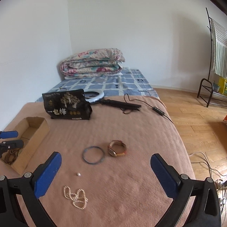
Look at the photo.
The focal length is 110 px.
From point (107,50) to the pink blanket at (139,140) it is 103.8 centimetres.
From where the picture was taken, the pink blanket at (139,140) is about 36.7 centimetres away.
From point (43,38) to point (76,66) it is 53.2 centimetres.
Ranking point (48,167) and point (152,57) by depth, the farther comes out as point (152,57).
